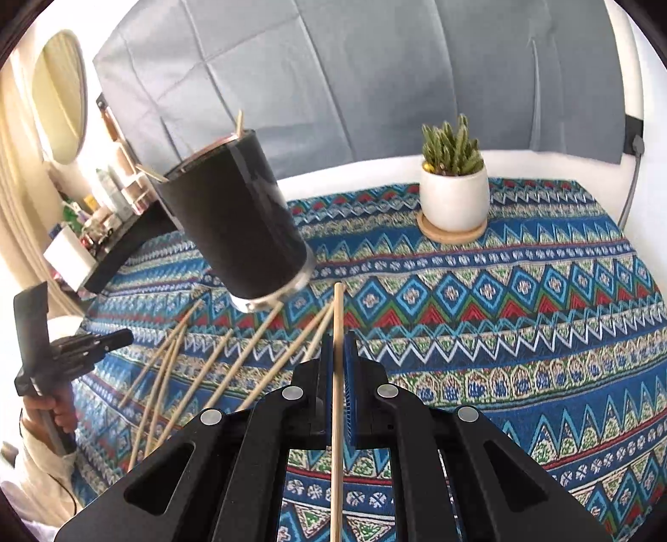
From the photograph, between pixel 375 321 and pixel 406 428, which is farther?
pixel 375 321

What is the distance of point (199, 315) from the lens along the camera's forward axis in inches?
11.70

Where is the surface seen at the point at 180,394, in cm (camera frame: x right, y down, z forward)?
(-15.7, 12.6, 21.5)

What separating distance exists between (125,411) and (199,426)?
293 millimetres

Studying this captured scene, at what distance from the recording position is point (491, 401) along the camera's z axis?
0.455 feet

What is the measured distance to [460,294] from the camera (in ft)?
0.689

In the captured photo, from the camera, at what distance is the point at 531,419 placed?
0.117 meters

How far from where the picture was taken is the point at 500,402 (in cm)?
13.6

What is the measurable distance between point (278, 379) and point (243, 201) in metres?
0.152

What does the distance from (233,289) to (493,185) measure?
364 mm

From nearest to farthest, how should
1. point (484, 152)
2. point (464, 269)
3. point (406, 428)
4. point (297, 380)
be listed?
point (406, 428) → point (297, 380) → point (464, 269) → point (484, 152)

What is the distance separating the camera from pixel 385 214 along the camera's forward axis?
1.064ft

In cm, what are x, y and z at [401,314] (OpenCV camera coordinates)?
(5.7, 3.6, 21.5)

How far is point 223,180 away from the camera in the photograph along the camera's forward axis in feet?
0.615

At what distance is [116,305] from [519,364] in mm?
646

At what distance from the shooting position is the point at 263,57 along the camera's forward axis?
1.084 feet

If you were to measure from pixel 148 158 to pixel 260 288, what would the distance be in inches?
23.90

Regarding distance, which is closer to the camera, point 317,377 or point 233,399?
point 317,377

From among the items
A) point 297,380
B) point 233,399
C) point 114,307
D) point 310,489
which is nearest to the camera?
point 297,380

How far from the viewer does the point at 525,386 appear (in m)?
0.135

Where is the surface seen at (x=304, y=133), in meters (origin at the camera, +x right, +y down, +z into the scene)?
(-0.054, -0.254, 0.434)

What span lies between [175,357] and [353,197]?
324 millimetres

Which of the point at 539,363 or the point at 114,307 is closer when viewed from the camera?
the point at 539,363
